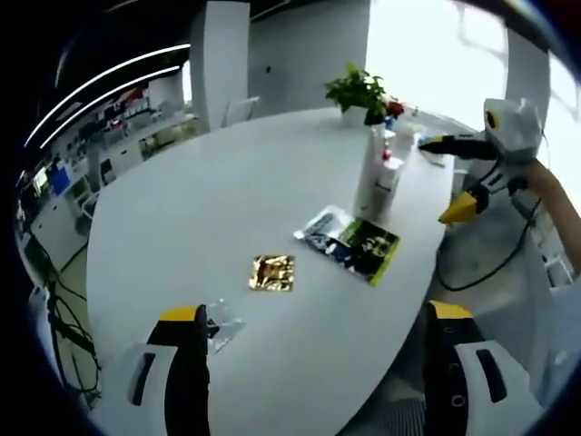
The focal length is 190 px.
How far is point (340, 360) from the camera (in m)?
0.185
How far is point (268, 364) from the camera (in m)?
0.178
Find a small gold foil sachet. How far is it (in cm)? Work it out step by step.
Pixel: (273, 272)
Edges: (251, 273), (293, 273)
Size in pixels = 293 − 251 = 42 px
Real size ≈ 6.4 cm
Depth = focal length × real size / size in pixels = 190 × 6.4 / 42 = 29.0 cm
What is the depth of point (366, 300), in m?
0.246
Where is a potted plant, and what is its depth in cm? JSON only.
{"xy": [358, 93], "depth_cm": 80.8}
